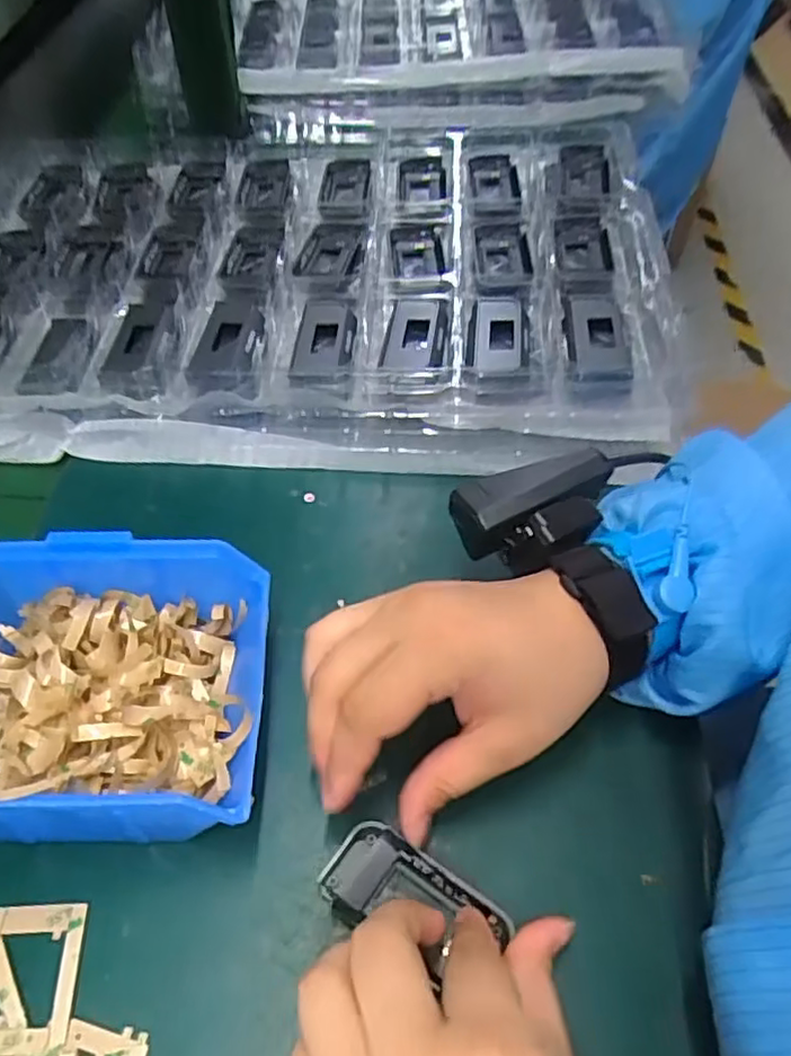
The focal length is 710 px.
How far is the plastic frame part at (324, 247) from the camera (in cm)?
51.1
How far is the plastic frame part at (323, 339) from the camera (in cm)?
44.7
